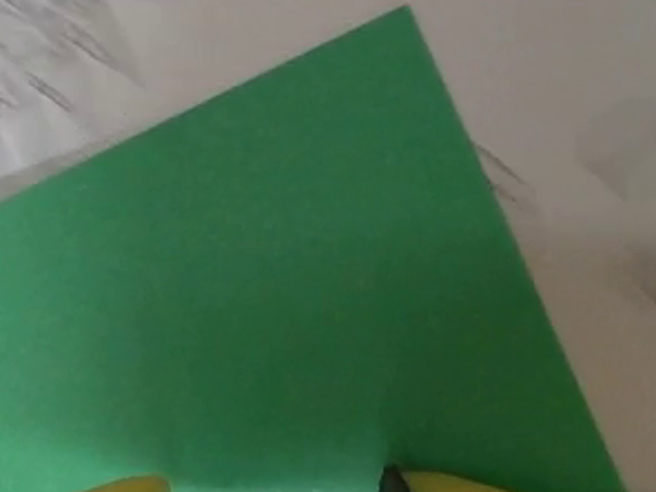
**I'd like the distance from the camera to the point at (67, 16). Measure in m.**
The point at (67, 16) sits about 0.088 m away.

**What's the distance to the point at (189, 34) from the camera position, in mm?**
I'd estimate 85 mm.

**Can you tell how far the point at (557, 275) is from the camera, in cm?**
The camera is 8.2 cm from the point at (557, 275).

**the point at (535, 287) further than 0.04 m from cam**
yes

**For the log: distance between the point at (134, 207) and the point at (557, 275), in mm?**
Approximately 44 mm.

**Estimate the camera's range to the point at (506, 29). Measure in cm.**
7.6 cm or so.

